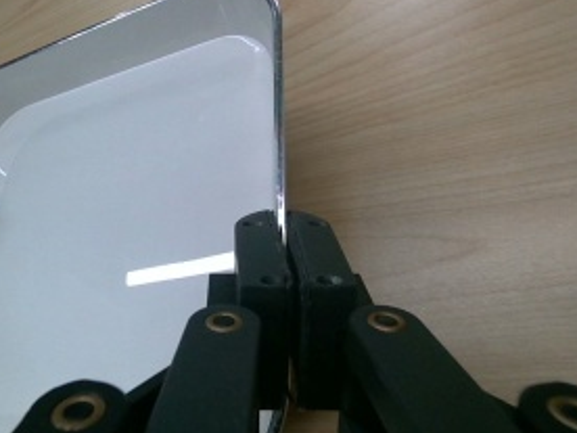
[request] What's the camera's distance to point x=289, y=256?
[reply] Point x=289, y=256 lies at roughly 9.0 cm from the camera.
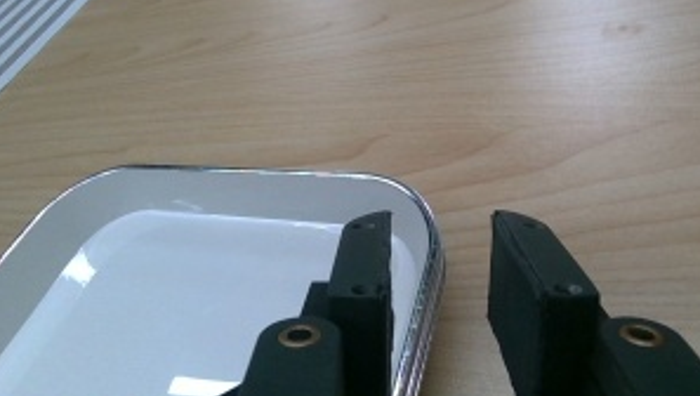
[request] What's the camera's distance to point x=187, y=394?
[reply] Point x=187, y=394 lies at roughly 16.0 cm from the camera.
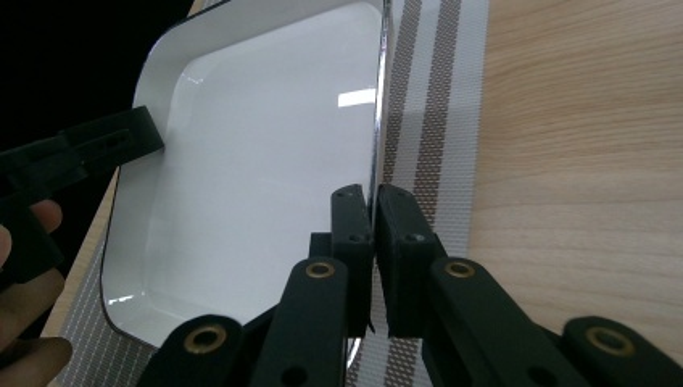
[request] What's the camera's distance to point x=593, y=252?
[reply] Point x=593, y=252 lies at roughly 11.4 cm from the camera.
